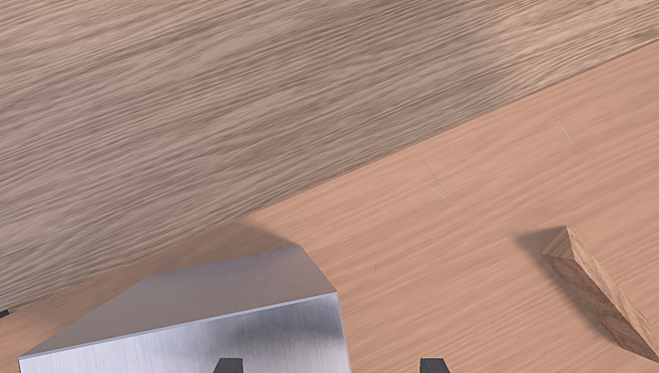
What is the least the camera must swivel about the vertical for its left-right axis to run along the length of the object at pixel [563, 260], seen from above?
48°
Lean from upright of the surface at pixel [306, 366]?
90°
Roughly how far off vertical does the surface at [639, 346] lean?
0°
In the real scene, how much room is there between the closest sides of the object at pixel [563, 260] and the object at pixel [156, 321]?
18.3 cm
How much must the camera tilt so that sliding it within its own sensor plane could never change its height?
8°
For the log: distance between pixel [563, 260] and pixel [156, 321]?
28.6 cm
